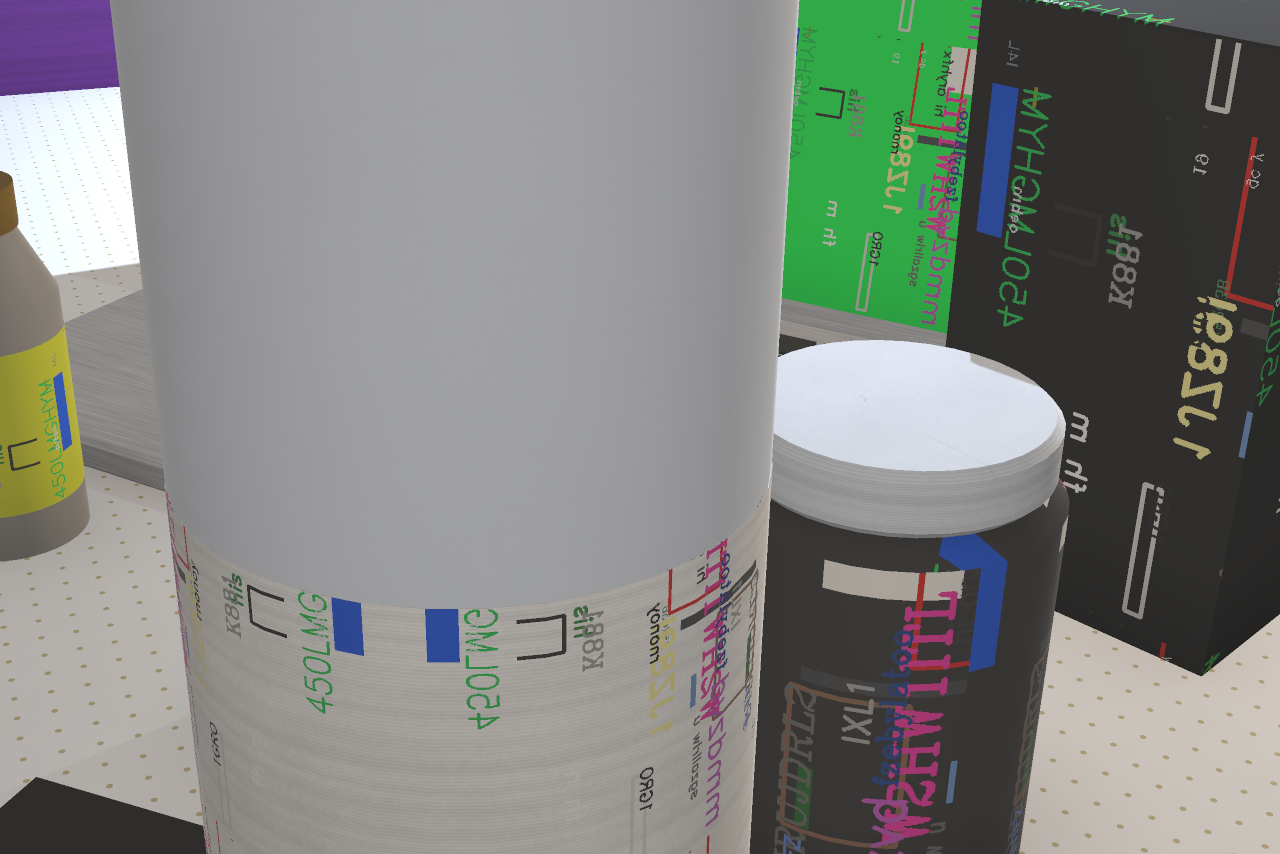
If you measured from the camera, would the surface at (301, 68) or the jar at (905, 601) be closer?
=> surface at (301, 68)
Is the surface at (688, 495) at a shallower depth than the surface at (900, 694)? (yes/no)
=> yes
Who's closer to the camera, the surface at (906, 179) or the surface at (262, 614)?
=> surface at (262, 614)
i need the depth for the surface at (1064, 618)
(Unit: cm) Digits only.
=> 50.7
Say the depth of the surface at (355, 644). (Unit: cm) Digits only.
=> 21.8
